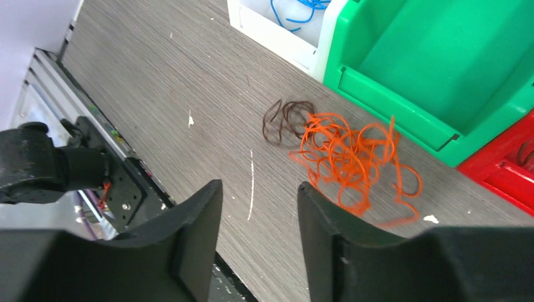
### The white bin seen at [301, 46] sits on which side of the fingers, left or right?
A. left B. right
B

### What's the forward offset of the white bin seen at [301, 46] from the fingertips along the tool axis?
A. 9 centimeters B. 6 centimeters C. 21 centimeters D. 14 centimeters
D

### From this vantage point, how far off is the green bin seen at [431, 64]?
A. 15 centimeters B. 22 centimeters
B

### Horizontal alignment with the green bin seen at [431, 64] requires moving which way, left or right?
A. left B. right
B

